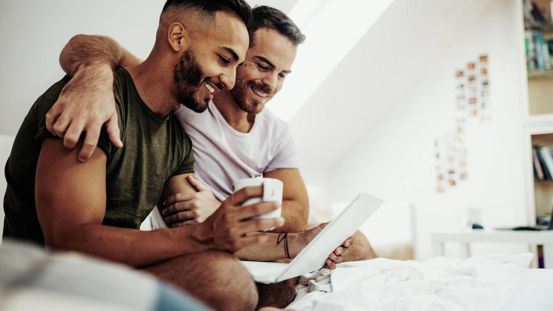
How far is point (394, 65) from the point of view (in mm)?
3342

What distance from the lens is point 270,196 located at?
0.77 meters

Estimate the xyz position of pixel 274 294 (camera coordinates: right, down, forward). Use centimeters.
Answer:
(-1, 35, 109)

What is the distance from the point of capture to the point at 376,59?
314 cm

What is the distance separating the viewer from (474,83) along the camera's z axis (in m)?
3.57

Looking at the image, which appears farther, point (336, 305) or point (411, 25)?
point (411, 25)

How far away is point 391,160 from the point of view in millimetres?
3816

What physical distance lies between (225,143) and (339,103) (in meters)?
1.87

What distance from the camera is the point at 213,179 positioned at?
60.4 inches

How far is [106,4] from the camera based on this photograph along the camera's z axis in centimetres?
158

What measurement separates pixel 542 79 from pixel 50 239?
139 inches

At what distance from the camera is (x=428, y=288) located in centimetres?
100

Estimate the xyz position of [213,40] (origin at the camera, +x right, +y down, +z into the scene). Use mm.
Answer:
(-178, -328, 1216)

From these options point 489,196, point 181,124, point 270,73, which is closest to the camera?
point 181,124

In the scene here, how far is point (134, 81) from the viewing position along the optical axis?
45.8 inches

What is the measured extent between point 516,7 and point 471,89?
2.27 ft

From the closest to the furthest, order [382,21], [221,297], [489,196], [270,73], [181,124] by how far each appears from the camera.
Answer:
[221,297]
[181,124]
[270,73]
[382,21]
[489,196]

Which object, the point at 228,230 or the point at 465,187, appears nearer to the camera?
the point at 228,230

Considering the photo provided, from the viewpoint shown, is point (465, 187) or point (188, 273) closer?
point (188, 273)

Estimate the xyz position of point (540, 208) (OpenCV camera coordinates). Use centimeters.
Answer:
(196, 39, 316)

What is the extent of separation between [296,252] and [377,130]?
280cm

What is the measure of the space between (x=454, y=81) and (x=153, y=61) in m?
3.11

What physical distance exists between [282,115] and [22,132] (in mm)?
2133
